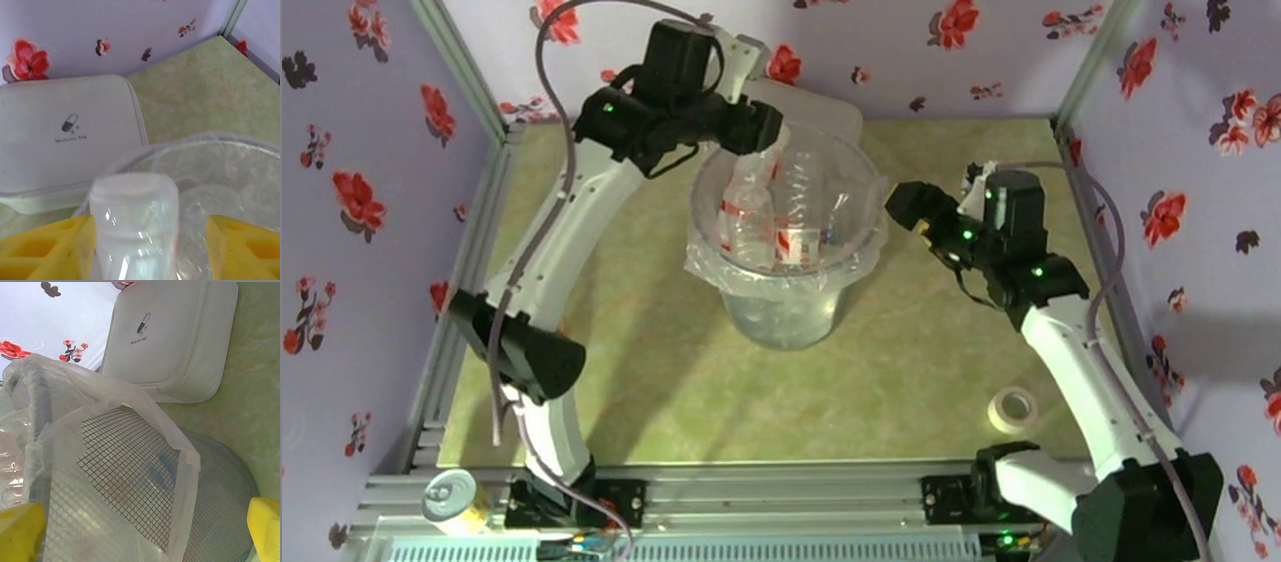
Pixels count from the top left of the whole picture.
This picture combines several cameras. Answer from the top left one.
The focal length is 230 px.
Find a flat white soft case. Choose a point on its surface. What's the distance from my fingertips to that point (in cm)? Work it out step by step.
Where the fingertips would meet: at (150, 211), depth ≈ 9.5 cm
Flat white soft case: at (60, 134), depth ≈ 38.9 cm
Ahead = object depth - fingertip depth = 38.9 - 9.5 = 29.4 cm
Right of the fingertips ≈ -15.0 cm
Down from the fingertips ≈ -3.9 cm
Distance = √(ahead² + right² + down²) = √(29.4² + (-15.0)² + (-3.9)²) = 33.2 cm
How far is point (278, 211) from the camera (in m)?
0.220
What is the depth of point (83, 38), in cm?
44.7
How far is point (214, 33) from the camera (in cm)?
72.8
